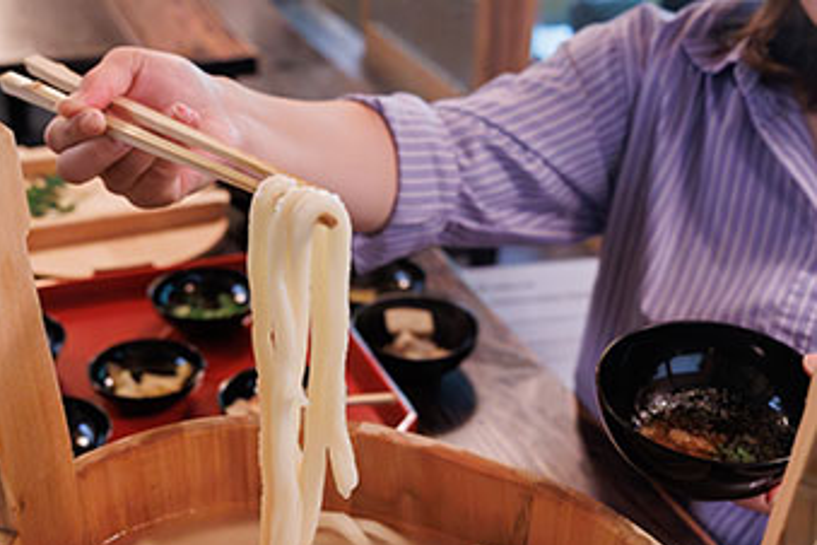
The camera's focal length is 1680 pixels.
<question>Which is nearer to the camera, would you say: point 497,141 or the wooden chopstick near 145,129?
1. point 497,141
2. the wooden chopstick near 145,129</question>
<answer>2</answer>
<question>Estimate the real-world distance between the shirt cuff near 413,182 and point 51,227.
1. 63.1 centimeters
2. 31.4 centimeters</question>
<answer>2</answer>
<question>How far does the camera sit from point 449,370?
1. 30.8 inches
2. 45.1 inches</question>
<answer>2</answer>
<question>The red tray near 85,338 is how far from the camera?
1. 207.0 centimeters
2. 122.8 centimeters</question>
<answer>2</answer>
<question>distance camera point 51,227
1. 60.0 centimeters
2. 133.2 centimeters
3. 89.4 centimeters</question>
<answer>2</answer>
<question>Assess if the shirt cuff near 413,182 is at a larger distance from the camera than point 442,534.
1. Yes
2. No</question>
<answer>1</answer>
